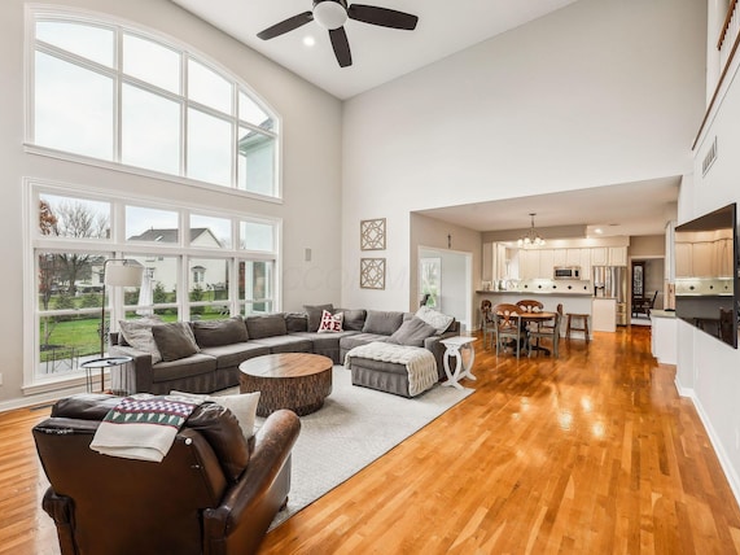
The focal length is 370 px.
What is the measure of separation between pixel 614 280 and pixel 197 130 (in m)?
10.1

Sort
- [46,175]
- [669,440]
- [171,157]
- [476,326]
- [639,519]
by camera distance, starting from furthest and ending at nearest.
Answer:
[476,326], [171,157], [46,175], [669,440], [639,519]

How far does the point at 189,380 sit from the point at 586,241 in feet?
32.3

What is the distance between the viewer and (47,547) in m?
1.87

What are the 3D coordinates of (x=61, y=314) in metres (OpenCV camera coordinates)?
(-3.64, 0.44, 4.23)

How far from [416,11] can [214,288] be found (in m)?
5.14

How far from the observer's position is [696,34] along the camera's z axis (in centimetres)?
442

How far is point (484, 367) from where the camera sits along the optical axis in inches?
223

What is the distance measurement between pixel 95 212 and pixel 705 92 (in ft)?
24.4

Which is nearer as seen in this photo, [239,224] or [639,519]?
[639,519]

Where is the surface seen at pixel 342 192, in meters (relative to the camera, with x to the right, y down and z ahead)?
(-0.60, -1.84, 7.93)

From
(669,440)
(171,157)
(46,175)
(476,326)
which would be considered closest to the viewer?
(669,440)

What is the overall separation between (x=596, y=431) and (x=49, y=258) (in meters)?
6.06

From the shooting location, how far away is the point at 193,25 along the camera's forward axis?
543 cm

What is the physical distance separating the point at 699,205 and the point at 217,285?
6.34m

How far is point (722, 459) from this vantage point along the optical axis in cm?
284

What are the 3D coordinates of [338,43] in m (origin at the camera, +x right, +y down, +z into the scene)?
(-0.37, -2.74, 4.29)

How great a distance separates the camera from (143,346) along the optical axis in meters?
4.00

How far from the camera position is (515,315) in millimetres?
6383

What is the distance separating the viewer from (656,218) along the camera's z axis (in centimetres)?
744

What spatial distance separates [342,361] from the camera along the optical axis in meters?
5.81

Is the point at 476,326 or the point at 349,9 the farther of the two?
the point at 476,326

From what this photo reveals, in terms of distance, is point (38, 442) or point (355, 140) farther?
point (355, 140)
